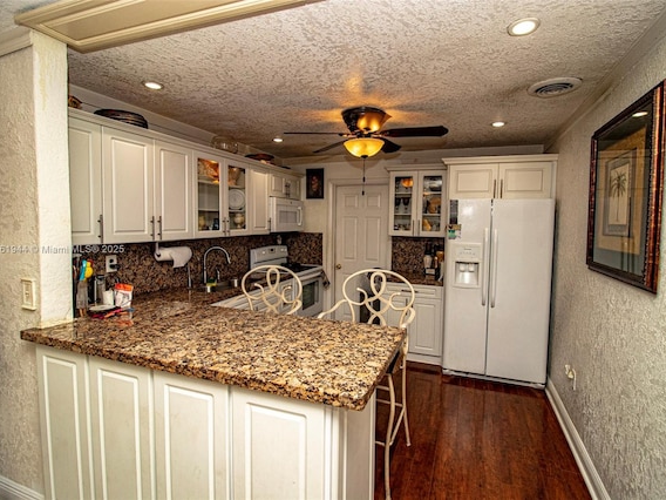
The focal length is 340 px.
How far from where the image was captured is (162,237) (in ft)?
8.55

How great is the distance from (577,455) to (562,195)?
6.55 feet

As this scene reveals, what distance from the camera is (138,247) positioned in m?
2.77

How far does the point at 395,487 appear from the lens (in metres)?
1.93

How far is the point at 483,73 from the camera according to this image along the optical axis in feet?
6.28

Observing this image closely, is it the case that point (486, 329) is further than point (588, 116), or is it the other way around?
point (486, 329)

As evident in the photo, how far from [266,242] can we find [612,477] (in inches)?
151

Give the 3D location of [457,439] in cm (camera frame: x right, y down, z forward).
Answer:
(88, 133, 235)

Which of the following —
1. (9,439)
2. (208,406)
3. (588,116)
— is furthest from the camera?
(588,116)

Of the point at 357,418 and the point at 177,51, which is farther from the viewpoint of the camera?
the point at 177,51

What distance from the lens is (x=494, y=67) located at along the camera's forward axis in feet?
6.02

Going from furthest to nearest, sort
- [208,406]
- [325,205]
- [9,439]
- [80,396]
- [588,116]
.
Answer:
[325,205] → [588,116] → [9,439] → [80,396] → [208,406]

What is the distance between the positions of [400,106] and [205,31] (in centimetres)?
140

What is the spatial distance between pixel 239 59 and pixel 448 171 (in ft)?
7.73

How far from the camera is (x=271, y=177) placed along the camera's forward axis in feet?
12.9

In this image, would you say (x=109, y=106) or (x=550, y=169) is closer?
(x=109, y=106)

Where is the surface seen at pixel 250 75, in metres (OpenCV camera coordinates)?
(-0.49, -1.04, 2.06)

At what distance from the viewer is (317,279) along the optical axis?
448cm

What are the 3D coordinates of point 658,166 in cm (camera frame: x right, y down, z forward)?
(133, -34, 132)

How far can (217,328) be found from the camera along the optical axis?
1.71m

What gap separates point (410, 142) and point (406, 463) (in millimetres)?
2927

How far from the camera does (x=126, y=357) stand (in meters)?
1.38

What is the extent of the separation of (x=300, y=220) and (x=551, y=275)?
2.95 m
